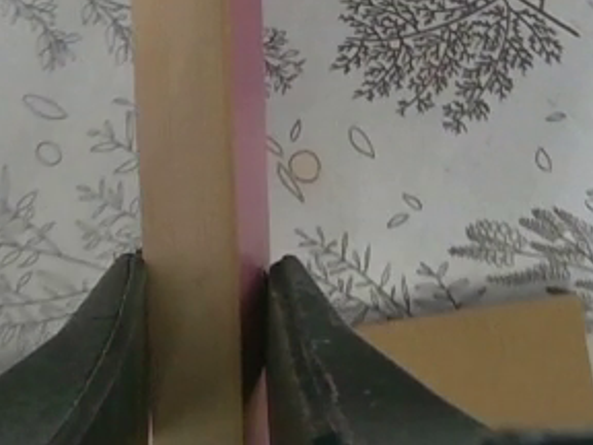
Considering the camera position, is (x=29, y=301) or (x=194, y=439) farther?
(x=29, y=301)

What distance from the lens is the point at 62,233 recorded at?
0.711 ft

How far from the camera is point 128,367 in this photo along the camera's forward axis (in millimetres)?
108

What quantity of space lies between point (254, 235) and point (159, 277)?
1.7 cm

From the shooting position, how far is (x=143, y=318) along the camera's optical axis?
127mm

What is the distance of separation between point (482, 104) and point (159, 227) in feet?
0.308

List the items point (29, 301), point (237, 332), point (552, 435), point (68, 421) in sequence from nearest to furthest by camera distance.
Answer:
1. point (552, 435)
2. point (68, 421)
3. point (237, 332)
4. point (29, 301)

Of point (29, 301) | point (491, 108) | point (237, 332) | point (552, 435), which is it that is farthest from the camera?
point (29, 301)

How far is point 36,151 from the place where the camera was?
0.697ft

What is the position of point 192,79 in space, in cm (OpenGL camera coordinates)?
(-1.6, 2.1, -13.2)

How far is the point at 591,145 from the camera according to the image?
200 millimetres

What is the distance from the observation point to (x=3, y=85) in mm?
209

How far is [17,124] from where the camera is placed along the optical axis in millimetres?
211

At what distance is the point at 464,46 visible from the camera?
0.647 feet

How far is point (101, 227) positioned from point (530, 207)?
0.329ft

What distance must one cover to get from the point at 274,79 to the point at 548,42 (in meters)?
0.060

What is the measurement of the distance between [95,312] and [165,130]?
33 millimetres

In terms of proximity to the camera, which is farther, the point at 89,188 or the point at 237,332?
the point at 89,188

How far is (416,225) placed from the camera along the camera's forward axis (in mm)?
208

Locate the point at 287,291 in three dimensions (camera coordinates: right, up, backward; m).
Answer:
(-0.002, -0.009, -0.123)

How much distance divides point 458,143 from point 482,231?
0.021 meters

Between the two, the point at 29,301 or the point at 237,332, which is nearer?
the point at 237,332

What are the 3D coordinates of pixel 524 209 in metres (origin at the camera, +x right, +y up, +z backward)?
(0.050, 0.003, -0.205)
